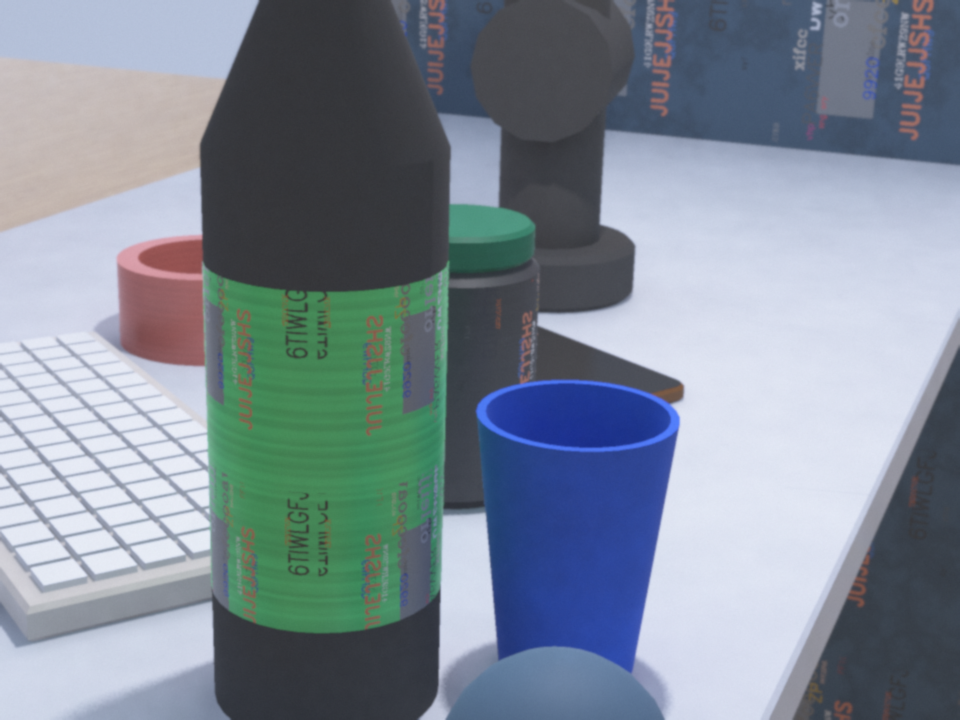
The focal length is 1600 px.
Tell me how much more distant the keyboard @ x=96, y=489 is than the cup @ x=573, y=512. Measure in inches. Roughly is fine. approximately 6 inches
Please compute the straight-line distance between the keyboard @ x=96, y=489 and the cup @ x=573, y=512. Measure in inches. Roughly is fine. approximately 9 inches
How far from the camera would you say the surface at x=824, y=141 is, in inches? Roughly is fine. approximately 59 inches
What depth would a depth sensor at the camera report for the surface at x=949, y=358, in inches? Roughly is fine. approximately 38 inches
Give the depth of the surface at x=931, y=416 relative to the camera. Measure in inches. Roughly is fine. approximately 60 inches
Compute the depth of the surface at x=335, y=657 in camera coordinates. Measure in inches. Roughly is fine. approximately 20 inches
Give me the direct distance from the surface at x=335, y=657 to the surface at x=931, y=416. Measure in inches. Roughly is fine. approximately 44 inches
